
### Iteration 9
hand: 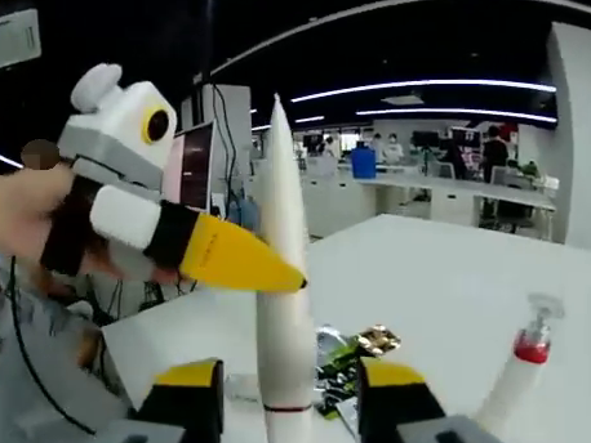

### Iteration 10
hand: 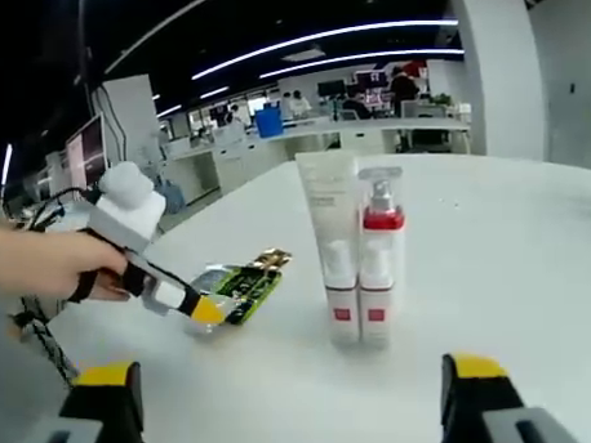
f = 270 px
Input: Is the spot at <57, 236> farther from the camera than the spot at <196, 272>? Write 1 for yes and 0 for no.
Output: 0
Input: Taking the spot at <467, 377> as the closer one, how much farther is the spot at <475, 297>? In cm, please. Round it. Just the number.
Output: 20
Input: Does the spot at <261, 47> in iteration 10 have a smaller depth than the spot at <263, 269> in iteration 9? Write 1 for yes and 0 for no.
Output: 0
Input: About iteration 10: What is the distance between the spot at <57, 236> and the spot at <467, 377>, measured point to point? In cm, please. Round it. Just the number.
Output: 27
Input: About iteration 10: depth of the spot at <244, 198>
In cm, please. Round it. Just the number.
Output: 83
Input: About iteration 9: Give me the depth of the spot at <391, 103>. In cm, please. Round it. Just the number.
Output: 516
